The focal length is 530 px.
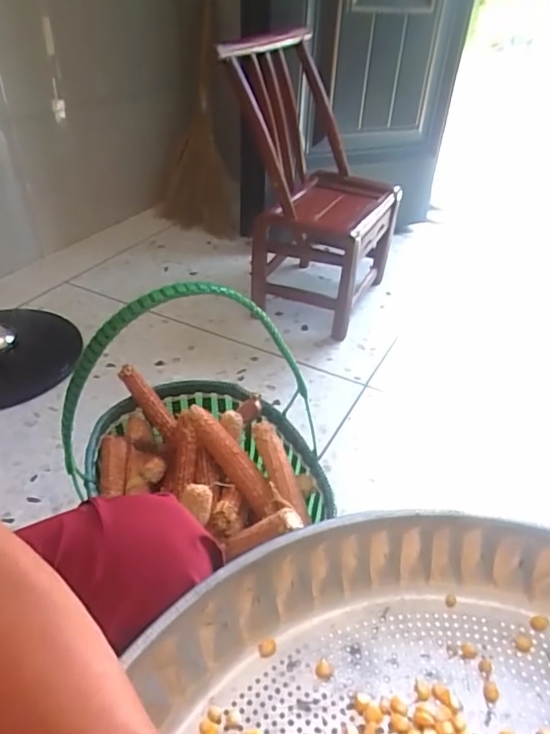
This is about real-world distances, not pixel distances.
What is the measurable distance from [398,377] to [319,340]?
8.70 inches

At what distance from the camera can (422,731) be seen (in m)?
0.34

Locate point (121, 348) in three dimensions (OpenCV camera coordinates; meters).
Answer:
(-0.370, -0.045, 1.283)

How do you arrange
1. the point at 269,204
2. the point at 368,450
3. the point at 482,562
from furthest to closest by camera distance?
the point at 269,204
the point at 368,450
the point at 482,562

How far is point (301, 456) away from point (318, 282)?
0.98 m

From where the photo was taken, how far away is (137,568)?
326 millimetres

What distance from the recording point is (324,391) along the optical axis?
1.23 metres

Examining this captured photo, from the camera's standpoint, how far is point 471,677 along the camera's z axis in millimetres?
366

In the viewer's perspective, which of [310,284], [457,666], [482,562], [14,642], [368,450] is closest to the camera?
[14,642]

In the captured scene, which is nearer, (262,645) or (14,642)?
(14,642)

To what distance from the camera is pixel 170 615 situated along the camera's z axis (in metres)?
0.33

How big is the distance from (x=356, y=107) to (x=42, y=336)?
3.630 feet

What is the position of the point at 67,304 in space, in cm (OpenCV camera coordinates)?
(-60.4, -18.1, 154.9)

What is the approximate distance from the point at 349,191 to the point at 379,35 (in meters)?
0.45

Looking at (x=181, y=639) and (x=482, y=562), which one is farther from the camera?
(x=482, y=562)

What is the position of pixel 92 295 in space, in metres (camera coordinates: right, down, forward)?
(-0.540, -0.210, 1.574)

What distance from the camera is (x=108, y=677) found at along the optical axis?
0.26 m

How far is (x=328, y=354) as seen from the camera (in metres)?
1.34

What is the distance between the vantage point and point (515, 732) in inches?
13.31

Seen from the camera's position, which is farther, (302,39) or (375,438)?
(302,39)

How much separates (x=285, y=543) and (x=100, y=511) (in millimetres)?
129

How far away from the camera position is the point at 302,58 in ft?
4.82

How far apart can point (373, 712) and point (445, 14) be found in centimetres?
176.6
